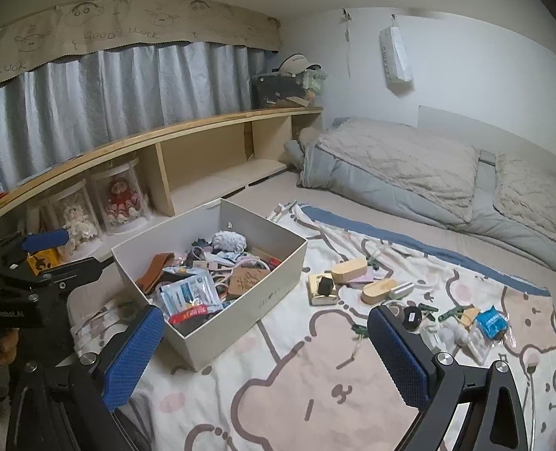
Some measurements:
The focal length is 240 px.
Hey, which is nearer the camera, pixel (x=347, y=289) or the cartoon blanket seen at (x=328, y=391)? the cartoon blanket seen at (x=328, y=391)
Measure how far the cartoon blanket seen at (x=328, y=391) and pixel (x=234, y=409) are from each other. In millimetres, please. 141 millimetres
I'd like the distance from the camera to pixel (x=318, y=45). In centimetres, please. 111.5 centimetres
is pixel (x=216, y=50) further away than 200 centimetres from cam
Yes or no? no
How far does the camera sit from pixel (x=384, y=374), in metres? 0.308 metres
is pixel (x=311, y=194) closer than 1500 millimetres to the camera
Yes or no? yes
